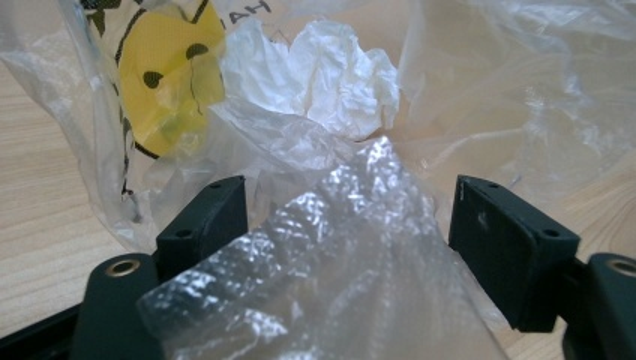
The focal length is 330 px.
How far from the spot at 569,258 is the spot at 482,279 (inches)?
Approx. 1 in
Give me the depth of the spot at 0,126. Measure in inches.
Approx. 7 in
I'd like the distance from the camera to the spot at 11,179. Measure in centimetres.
Approx. 16 cm
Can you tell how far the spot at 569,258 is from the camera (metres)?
Approx. 0.07 m
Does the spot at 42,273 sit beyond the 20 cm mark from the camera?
Nope
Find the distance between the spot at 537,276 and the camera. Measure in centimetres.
Approx. 7 cm
